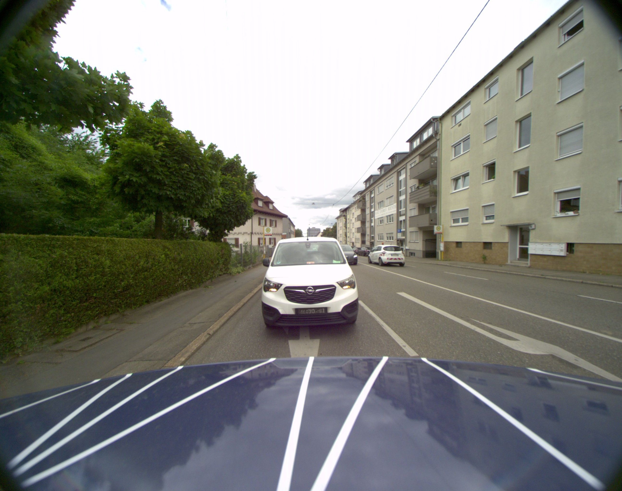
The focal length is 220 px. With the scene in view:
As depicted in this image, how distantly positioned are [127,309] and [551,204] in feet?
59.8

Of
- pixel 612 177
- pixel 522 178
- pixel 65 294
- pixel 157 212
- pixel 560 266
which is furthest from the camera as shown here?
pixel 522 178

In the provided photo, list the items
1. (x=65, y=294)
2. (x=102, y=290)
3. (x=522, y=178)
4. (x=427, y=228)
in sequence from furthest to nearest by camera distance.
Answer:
(x=427, y=228) > (x=522, y=178) > (x=102, y=290) > (x=65, y=294)

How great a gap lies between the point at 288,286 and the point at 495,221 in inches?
686

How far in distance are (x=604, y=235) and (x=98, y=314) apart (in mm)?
17495

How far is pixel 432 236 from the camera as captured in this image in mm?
24163

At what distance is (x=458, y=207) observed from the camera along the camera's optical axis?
1841 centimetres

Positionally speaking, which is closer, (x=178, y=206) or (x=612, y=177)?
(x=178, y=206)

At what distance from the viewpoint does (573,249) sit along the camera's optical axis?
1060 centimetres

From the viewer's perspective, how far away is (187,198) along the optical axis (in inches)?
227

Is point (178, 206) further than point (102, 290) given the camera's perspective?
Yes

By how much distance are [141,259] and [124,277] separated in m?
0.63

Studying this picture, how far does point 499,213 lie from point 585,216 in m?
4.51

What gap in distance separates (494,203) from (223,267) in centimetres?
1769

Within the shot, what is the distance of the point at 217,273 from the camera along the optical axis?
9251mm

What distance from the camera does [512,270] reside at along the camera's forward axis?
12.9 metres

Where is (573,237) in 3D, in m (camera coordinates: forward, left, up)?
(10.53, -12.61, 0.51)

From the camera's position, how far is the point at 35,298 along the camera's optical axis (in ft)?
10.00

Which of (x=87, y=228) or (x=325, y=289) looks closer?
(x=325, y=289)

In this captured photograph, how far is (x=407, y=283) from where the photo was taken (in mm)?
8910

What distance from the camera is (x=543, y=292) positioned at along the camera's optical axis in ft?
23.5

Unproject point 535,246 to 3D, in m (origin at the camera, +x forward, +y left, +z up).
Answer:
(12.23, -12.53, 0.06)

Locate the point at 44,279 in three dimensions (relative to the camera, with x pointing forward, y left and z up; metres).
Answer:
(3.08, 3.78, -0.45)
